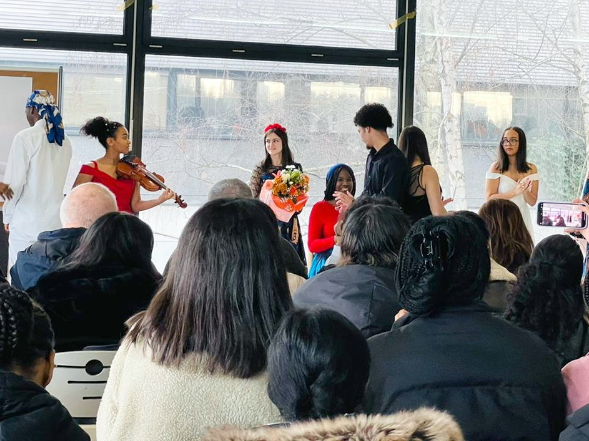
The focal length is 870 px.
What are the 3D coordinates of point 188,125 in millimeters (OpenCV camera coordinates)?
(-870, -788, 7227)

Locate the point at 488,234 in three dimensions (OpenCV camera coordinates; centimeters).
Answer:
(49, 4, 222)

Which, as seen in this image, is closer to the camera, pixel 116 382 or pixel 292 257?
pixel 116 382

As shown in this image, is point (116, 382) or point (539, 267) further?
point (539, 267)

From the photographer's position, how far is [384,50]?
7496 mm

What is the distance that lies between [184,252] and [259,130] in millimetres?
5514

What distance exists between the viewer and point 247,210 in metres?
1.91

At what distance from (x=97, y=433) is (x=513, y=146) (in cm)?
561

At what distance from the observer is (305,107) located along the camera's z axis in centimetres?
745

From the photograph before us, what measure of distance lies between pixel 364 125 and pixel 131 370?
13.3ft

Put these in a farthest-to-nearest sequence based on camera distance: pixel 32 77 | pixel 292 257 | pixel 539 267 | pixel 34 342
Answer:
1. pixel 32 77
2. pixel 292 257
3. pixel 539 267
4. pixel 34 342

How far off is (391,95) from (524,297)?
505 cm

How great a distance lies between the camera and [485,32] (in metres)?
7.72

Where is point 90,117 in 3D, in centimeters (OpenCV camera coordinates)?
(-161, -81, 694)

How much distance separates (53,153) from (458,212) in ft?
12.5

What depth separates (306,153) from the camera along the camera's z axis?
24.6 feet

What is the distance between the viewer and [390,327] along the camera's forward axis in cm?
289

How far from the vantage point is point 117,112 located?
7048 mm

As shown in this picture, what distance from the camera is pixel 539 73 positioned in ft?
25.8

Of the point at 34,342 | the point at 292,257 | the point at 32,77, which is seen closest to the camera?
the point at 34,342

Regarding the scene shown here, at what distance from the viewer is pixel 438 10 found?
7578 millimetres

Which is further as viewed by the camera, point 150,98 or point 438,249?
point 150,98

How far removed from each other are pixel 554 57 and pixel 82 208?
5.51 meters
